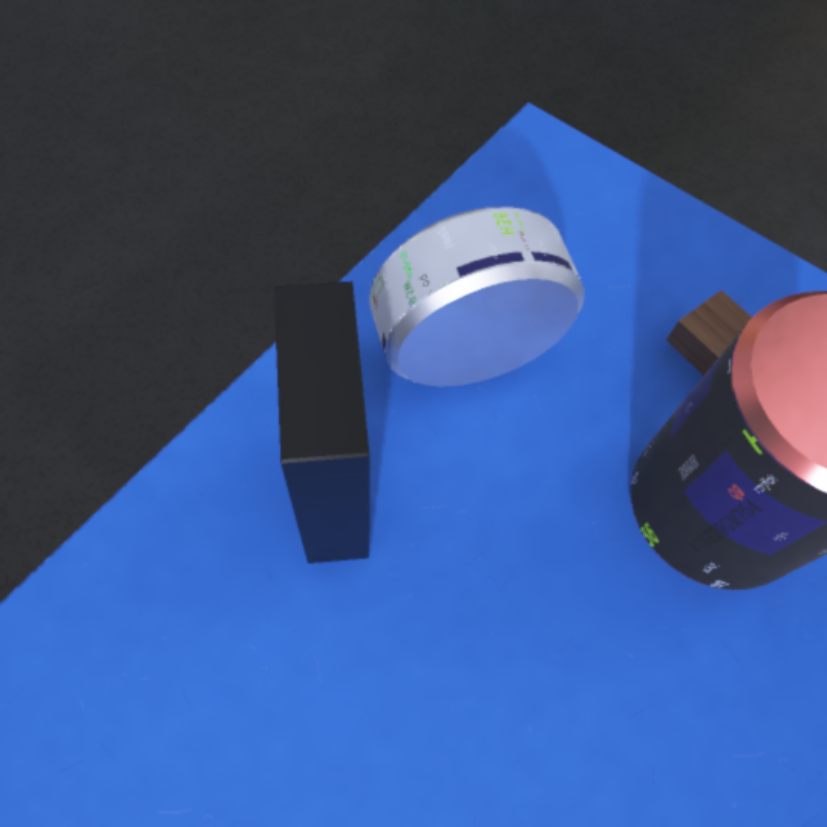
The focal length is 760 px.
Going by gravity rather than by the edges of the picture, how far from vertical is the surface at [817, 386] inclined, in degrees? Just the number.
90
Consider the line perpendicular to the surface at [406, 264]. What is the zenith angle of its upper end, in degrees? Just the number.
45
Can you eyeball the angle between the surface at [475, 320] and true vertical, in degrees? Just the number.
0
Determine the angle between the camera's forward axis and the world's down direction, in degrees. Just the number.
26
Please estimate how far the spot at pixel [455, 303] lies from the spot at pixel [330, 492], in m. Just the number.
0.090
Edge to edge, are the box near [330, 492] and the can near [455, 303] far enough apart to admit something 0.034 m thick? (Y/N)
N
